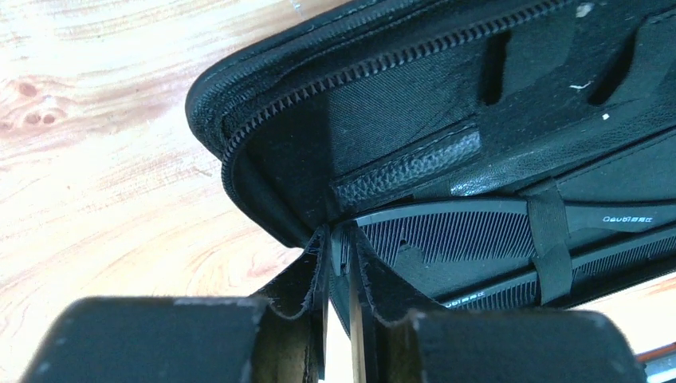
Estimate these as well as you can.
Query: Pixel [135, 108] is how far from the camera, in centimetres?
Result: Looks like 13.2cm.
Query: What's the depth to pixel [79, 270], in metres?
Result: Maybe 0.159m.
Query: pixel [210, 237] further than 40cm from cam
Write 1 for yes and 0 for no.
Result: 0
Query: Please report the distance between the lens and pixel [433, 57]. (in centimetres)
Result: Roughly 12.1cm.
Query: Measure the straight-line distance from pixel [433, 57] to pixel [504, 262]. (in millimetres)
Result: Approximately 115mm.
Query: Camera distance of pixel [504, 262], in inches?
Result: About 7.1in from the camera.
